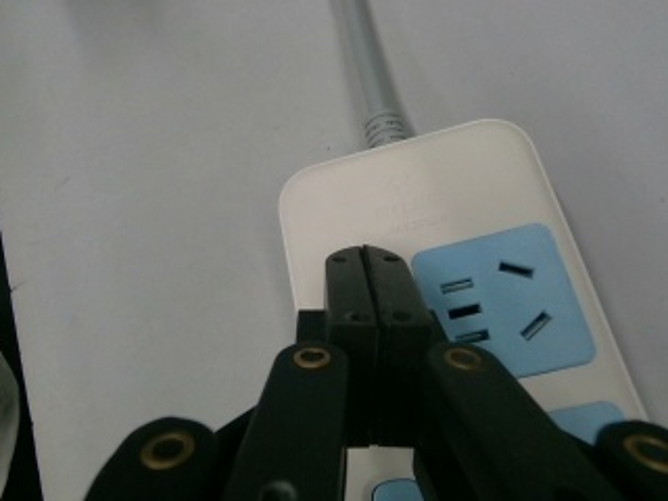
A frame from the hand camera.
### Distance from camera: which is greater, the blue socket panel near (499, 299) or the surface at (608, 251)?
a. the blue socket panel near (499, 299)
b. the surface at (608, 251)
b

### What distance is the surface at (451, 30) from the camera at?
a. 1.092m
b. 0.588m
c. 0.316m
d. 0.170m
d

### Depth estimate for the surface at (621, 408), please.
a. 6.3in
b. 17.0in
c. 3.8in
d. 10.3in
c

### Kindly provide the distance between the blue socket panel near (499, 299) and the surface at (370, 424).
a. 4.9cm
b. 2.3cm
a

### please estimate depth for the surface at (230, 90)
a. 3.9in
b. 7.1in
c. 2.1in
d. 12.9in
b

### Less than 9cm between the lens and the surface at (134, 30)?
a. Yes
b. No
b

